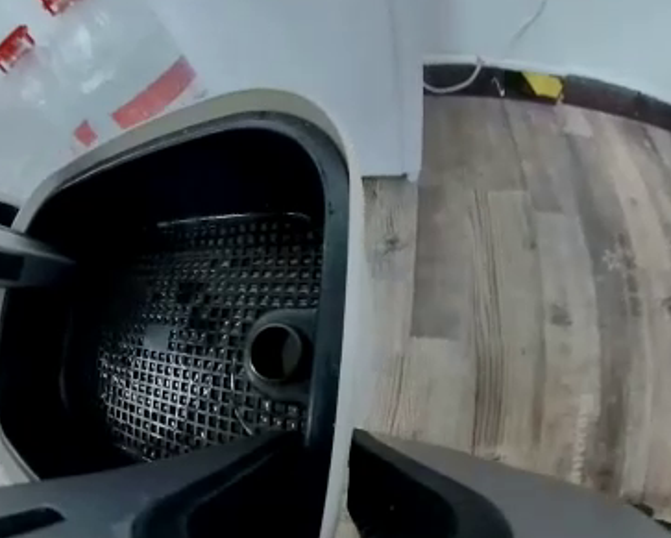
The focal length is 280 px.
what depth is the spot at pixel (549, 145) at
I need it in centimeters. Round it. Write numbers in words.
forty-seven centimetres
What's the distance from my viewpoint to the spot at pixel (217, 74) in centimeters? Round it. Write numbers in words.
thirty-three centimetres
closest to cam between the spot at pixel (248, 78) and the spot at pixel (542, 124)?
the spot at pixel (248, 78)
